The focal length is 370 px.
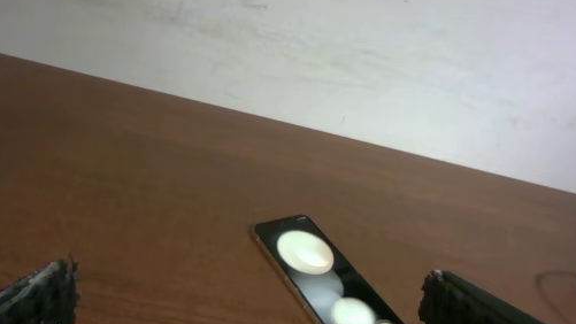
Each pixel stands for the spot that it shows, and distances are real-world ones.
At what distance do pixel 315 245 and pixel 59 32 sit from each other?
51.6cm

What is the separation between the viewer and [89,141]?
431 millimetres

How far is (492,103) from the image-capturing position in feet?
2.028

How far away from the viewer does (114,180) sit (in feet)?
1.261

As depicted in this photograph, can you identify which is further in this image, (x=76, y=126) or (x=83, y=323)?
(x=76, y=126)

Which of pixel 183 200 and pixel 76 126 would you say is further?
pixel 76 126

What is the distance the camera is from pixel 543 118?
2.070ft

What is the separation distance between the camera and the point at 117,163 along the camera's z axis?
0.412 metres

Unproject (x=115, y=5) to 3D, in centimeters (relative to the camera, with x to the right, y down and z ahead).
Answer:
(-26.0, -23.7, 53.8)

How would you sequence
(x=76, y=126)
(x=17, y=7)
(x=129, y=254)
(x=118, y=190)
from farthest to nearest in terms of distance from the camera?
(x=17, y=7)
(x=76, y=126)
(x=118, y=190)
(x=129, y=254)

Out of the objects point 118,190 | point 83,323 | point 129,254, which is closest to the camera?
point 83,323

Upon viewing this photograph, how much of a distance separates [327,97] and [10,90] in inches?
18.32

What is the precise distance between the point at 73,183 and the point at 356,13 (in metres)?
0.439

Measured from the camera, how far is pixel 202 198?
402mm

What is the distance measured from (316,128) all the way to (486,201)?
0.281 meters

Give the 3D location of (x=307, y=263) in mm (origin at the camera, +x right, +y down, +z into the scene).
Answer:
(18, 96, 357)

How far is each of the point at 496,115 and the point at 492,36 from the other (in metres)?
0.131

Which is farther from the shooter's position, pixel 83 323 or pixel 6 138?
pixel 6 138

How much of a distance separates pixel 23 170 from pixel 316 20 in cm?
42.8

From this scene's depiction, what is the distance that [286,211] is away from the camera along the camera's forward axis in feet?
1.391

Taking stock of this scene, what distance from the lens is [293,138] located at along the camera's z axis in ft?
1.948

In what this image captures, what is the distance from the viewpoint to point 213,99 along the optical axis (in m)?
0.615

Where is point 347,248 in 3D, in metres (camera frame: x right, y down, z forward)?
(0.062, 0.091, 0.398)
